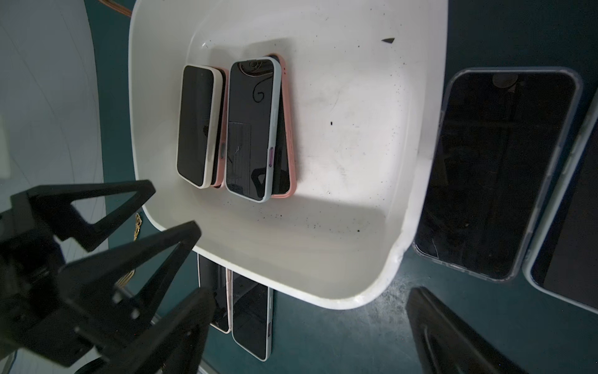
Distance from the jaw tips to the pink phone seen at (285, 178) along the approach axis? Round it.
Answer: 15 cm or so.
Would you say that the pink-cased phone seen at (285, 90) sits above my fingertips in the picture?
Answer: Yes.
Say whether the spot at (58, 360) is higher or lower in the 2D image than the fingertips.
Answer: The spot at (58, 360) is lower in the 2D image.
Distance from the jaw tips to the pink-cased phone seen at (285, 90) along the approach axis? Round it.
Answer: 18 cm or so.
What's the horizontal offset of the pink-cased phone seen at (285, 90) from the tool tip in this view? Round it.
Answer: I'd say 2 cm to the left.
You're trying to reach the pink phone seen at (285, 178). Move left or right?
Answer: It's left for the pink phone seen at (285, 178).
